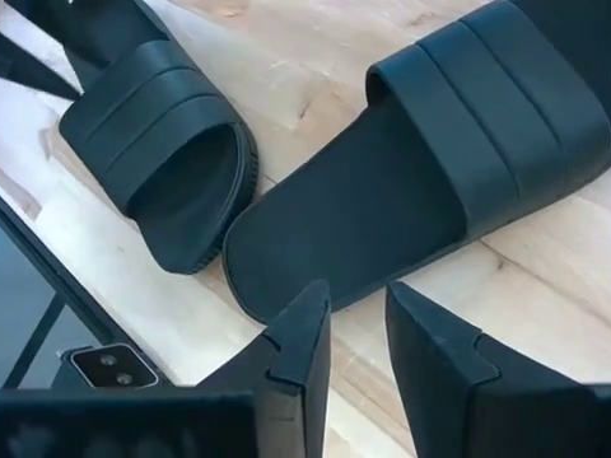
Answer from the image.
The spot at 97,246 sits 34.0 cm from the camera.
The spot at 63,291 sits 34.4 cm from the camera.
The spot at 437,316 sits 8.4 cm from the camera.
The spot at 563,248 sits 20.1 cm from the camera.
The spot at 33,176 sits 39.1 cm from the camera.
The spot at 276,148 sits 28.3 cm from the camera.
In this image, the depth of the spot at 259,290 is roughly 24.5 cm.
